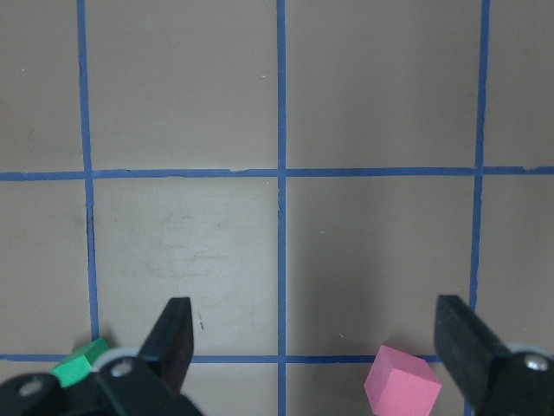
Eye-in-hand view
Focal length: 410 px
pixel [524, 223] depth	0.490 metres
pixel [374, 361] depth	0.507 metres
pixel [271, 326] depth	0.505 metres
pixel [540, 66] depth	0.473 metres
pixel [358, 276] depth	0.498 metres
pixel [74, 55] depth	0.477 metres
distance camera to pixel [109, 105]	0.483 metres
